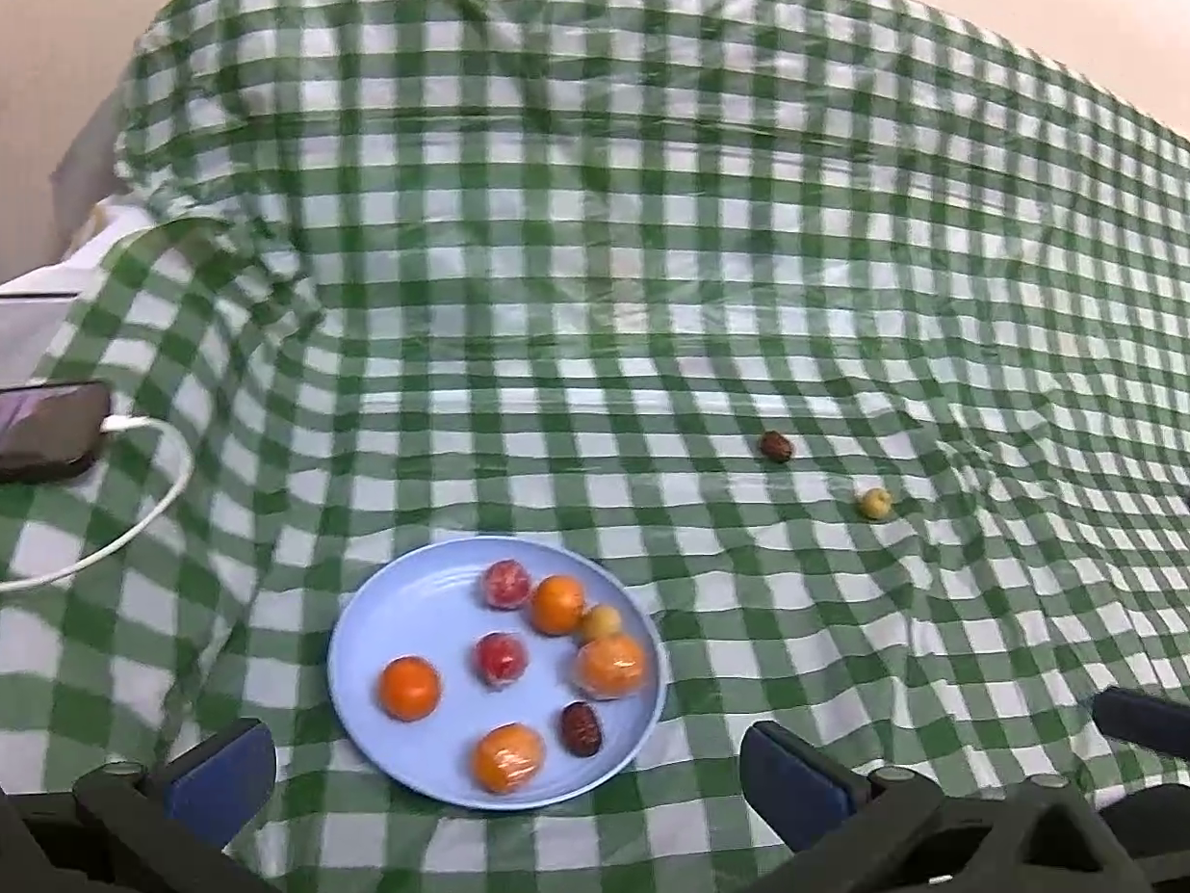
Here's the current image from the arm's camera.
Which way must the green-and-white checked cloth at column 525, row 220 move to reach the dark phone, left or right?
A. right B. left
B
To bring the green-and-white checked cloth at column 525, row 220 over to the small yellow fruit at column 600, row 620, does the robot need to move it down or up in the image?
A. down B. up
A
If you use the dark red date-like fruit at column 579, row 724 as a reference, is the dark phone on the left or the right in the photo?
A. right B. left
B
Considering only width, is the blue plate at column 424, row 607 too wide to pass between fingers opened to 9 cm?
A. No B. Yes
B
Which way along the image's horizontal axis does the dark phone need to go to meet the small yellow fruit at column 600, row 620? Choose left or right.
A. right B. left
A
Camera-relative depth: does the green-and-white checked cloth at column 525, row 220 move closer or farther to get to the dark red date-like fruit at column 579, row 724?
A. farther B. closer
B
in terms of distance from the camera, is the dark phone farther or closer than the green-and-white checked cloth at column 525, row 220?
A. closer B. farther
A
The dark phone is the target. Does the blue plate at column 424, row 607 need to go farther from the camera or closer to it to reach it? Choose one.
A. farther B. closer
B
